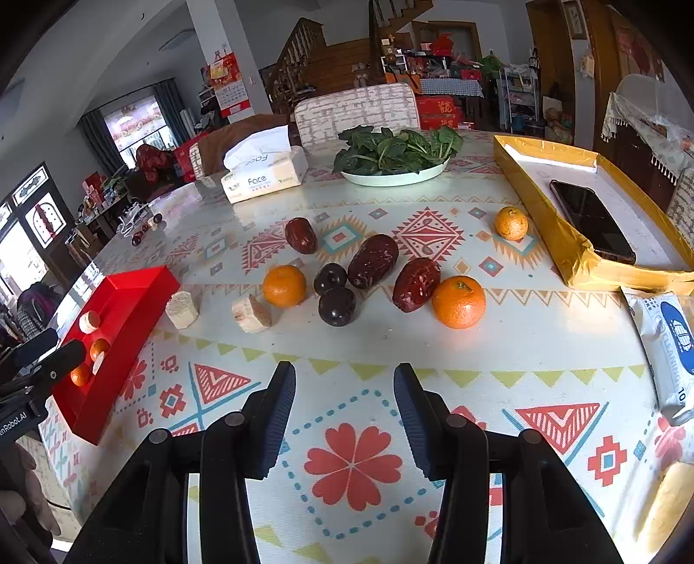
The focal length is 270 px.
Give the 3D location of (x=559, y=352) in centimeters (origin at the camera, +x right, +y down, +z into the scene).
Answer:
(14.8, 3.6, 13.5)

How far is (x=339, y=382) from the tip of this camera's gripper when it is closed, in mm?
42

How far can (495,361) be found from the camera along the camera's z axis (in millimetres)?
148

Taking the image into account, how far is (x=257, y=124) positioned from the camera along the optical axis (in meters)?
0.777

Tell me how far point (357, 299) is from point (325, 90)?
3954 mm

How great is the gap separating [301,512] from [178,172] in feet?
13.711

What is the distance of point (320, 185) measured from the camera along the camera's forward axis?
0.394m

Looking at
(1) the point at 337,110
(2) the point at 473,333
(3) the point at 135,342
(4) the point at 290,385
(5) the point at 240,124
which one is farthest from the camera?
(5) the point at 240,124

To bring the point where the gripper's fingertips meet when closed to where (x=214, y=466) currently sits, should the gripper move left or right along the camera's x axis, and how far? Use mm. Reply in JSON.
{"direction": "left", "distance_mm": 35}

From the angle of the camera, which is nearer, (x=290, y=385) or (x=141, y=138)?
(x=290, y=385)

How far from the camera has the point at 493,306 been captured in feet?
0.576

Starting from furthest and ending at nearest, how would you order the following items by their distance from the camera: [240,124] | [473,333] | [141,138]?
[141,138] → [240,124] → [473,333]

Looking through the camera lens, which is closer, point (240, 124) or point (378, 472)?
point (378, 472)

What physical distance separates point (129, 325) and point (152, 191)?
3.794 metres

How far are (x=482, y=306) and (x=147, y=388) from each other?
11.60 inches

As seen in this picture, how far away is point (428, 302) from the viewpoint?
19.3cm

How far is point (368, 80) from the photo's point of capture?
2471mm

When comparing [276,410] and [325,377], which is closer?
[276,410]

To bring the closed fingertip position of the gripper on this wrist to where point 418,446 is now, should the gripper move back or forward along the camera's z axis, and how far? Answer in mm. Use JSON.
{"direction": "back", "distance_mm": 54}

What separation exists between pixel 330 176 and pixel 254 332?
313 mm

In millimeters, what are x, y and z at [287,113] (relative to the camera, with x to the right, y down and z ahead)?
(-740, -2481, 2858)

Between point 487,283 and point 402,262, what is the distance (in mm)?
77

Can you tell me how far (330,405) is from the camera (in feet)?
0.515

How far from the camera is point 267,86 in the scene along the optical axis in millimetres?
2182

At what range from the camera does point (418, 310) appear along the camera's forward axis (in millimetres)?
191

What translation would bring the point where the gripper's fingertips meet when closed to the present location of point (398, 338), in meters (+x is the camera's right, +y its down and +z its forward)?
(0.037, -0.010, 0.049)

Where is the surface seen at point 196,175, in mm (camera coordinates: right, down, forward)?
(-638, -541, 940)
